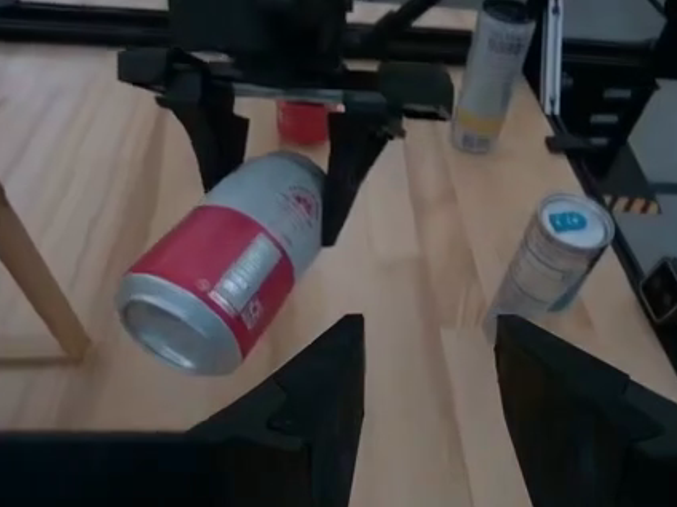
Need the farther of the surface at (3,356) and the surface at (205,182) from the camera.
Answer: The surface at (3,356).
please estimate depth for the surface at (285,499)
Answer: 0.052 m.
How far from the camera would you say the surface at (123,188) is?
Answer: 0.527 m.
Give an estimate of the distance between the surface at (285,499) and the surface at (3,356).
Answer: 0.416 m.
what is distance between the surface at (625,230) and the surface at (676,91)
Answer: 1.304 m.
